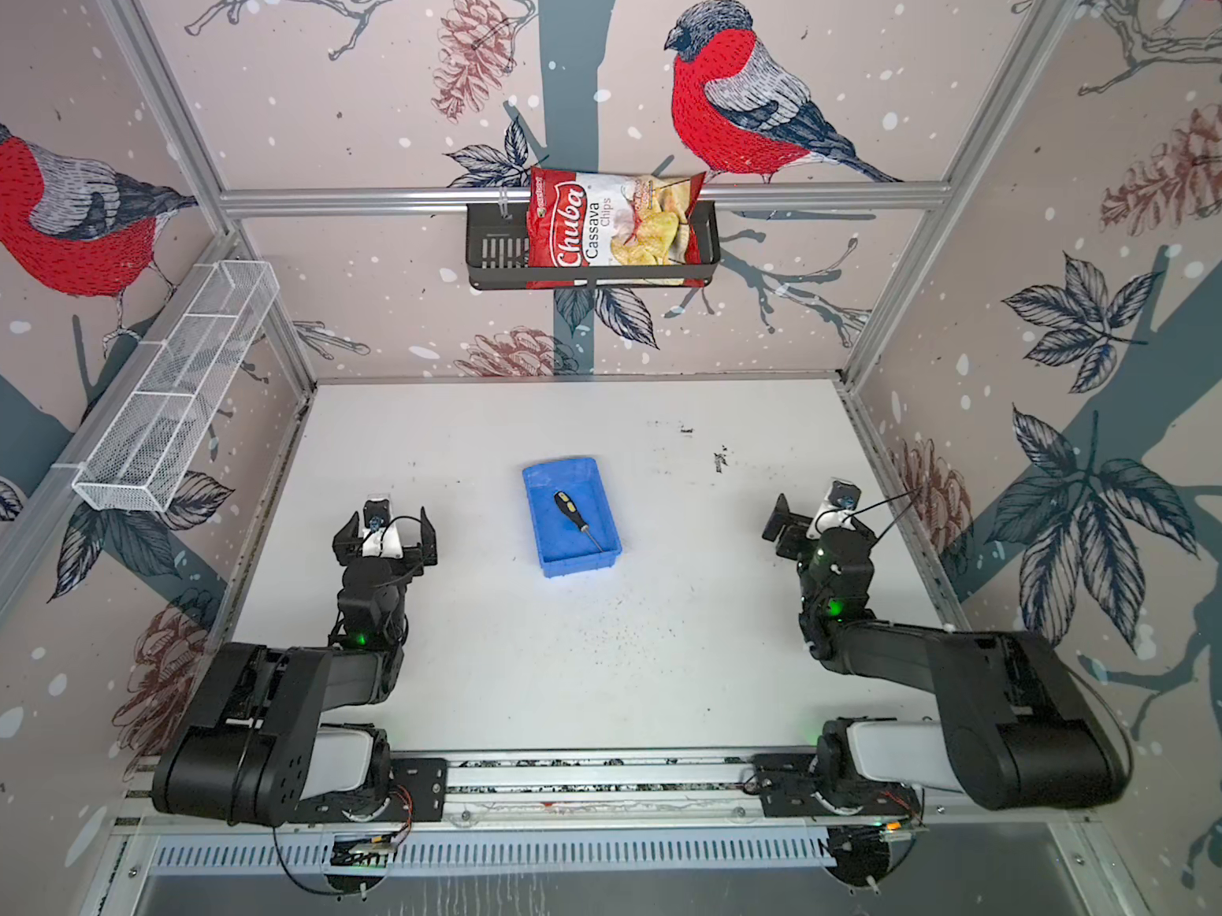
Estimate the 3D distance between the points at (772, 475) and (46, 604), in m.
1.08
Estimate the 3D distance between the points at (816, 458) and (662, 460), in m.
0.30
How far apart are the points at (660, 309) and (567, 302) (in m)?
0.19
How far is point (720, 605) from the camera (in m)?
0.93
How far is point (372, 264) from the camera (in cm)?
106.4
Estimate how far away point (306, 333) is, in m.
1.18
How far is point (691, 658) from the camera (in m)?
0.86
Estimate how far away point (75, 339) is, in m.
0.69
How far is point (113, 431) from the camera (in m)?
0.69
